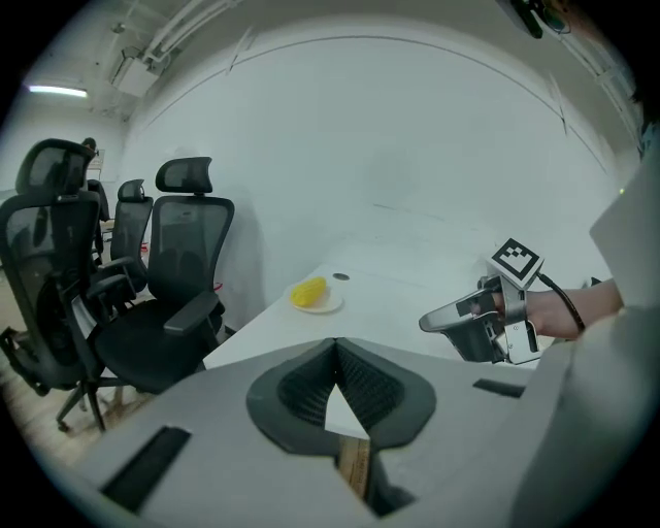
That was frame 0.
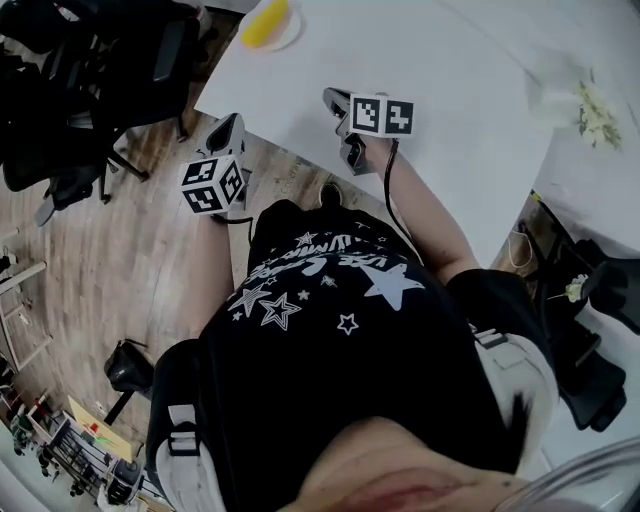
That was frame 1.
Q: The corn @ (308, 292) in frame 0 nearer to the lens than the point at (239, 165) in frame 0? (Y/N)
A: Y.
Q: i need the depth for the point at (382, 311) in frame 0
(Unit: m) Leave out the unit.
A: 0.418
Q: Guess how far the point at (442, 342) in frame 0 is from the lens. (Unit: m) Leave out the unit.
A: 0.304
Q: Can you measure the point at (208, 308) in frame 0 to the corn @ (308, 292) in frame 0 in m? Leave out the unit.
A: 0.392
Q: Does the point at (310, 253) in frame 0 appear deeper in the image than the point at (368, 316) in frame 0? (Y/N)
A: Y.
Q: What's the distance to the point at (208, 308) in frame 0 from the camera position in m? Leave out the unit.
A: 0.447
